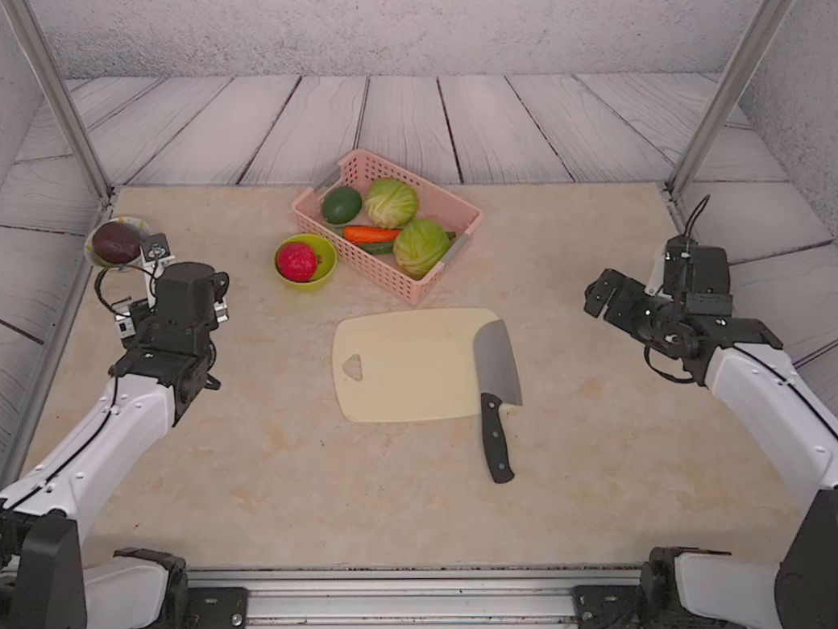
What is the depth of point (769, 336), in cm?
59.8
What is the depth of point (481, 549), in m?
0.807
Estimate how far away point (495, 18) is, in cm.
99.5
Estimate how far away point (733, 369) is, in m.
0.567
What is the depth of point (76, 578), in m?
0.432
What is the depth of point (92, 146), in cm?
118.5
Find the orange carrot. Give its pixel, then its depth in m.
(354, 234), 1.112 m
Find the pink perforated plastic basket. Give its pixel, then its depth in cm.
(379, 275), 104.9 cm
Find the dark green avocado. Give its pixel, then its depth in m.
(341, 206), 1.145 m
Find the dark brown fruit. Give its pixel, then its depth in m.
(115, 243), 1.065 m
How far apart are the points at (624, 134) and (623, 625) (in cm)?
82.1
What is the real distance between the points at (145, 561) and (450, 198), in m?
0.736
